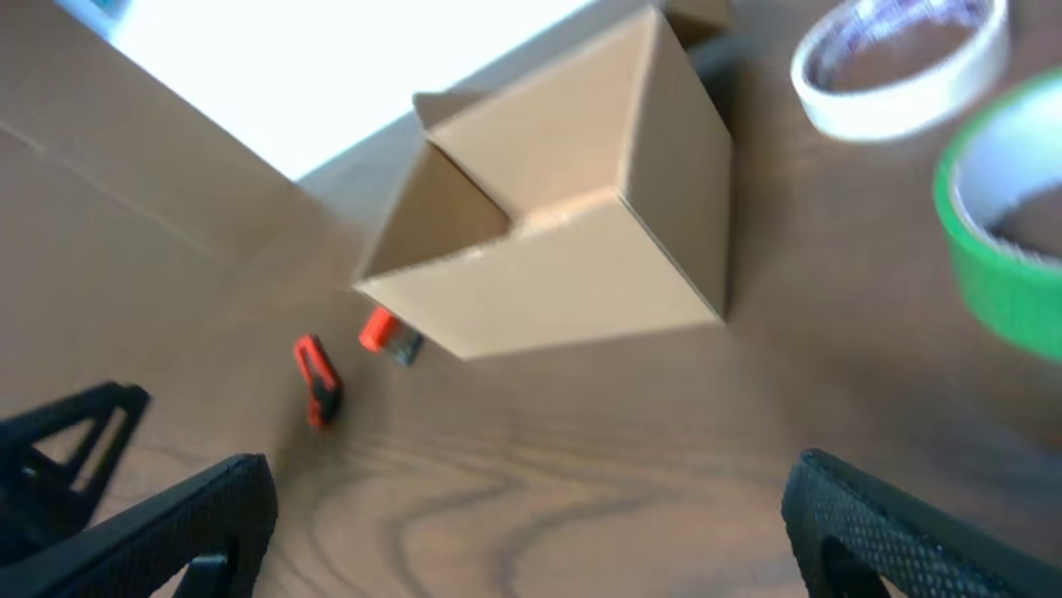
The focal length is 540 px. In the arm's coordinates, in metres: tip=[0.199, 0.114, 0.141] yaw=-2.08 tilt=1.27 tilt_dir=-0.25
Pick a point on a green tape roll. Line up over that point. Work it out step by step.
Green tape roll: at (1001, 163)
Spot straight below the gripper: below the picture
Error right in the picture ≈ 0.124 m
Error up in the picture ≈ 0.133 m
Picture right, in the arm's axes = (cos(yaw), sin(yaw)) = (cos(-2.08), sin(-2.08)) = (-0.487, -0.873)
Picture up, in the arm's axes = (-sin(yaw), cos(yaw)) = (0.873, -0.487)
Move = error right × picture right + error up × picture up = 0.124 × (-0.487, -0.873) + 0.133 × (0.873, -0.487) = (0.056, -0.173) m
Target = tip + move = (0.199, 0.114) + (0.056, -0.173) = (0.255, -0.059) m
Distance to move = √(0.056² + (-0.173)²) = 0.182 m
Lined up before moving (within 0.02 m)? 0.182 ≥ 0.02, so no
